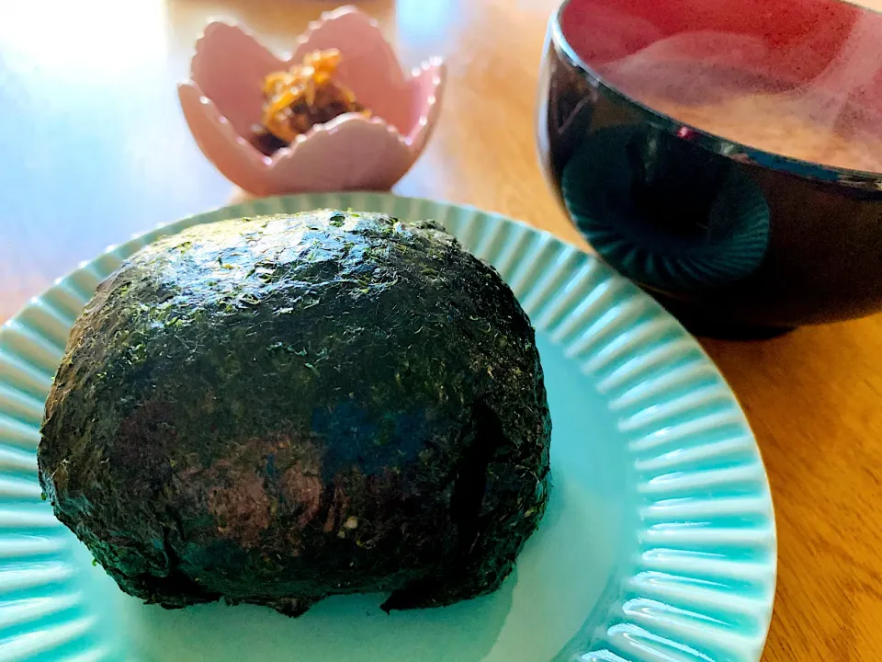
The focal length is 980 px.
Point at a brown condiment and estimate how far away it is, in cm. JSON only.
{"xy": [302, 100], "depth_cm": 30.3}
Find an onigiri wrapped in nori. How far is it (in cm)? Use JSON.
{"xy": [299, 416], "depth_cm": 19.3}
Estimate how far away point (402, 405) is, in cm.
19.5
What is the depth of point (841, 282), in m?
0.230
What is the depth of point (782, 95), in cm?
27.7
